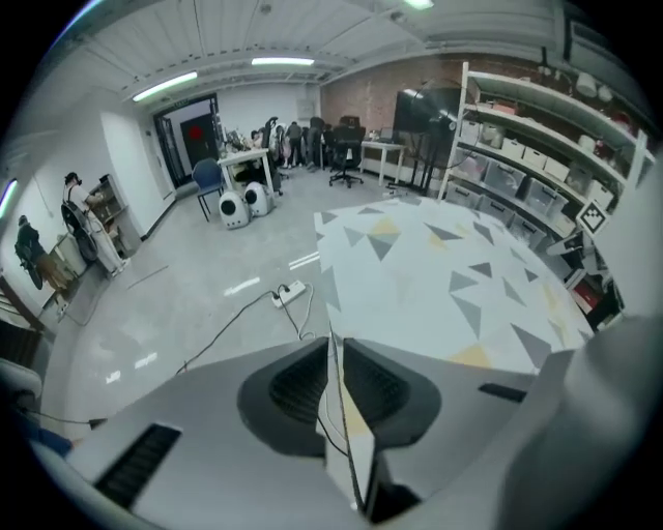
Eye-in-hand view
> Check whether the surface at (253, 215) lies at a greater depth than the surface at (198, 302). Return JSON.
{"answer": true}
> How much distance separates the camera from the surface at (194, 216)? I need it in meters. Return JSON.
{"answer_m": 2.05}
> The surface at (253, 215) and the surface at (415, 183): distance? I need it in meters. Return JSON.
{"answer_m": 2.79}
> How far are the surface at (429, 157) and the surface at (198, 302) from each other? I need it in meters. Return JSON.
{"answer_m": 3.39}
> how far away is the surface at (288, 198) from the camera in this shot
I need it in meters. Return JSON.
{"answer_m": 2.26}
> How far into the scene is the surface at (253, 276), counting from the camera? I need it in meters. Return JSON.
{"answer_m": 1.13}
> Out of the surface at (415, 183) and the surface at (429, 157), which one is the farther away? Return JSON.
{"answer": "surface at (415, 183)"}
